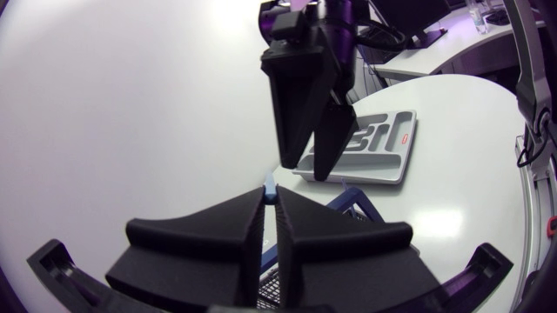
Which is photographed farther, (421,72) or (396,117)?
(421,72)

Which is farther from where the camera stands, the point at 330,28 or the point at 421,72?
the point at 421,72

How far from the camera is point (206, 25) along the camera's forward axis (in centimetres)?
78.3

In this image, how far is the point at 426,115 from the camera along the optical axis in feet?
1.535

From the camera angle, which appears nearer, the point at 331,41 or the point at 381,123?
the point at 331,41

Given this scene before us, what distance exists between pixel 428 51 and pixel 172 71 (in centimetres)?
132.7

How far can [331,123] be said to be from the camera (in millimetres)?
209

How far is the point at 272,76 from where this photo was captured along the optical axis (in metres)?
0.141

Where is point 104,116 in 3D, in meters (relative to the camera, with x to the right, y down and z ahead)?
(-0.587, -0.092, 0.514)

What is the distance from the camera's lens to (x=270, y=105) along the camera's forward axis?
0.927 metres

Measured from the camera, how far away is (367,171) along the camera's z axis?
18.89 inches

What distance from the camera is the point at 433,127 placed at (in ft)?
1.344

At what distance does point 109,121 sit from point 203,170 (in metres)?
0.410

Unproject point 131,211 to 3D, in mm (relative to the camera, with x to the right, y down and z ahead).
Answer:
(-485, 245, 535)

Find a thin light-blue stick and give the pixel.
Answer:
[271,181]

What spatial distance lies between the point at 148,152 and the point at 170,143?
8.9 cm

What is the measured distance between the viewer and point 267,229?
553 millimetres

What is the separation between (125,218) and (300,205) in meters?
0.726
